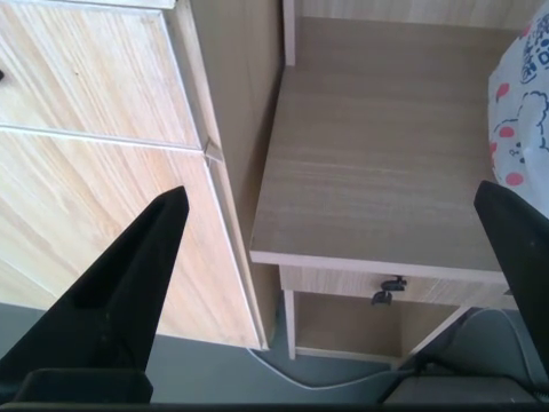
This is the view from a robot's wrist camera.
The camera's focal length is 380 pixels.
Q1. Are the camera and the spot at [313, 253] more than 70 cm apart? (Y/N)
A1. N

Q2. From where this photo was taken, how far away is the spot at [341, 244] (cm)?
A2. 41.9 cm

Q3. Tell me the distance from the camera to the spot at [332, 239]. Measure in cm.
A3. 42.2 cm

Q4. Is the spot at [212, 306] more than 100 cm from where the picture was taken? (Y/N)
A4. N

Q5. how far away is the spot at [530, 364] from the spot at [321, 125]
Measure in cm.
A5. 95.1 cm

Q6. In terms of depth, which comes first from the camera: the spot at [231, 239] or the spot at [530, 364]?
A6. The spot at [231, 239]

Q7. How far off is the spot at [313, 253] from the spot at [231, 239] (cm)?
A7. 13.1 cm

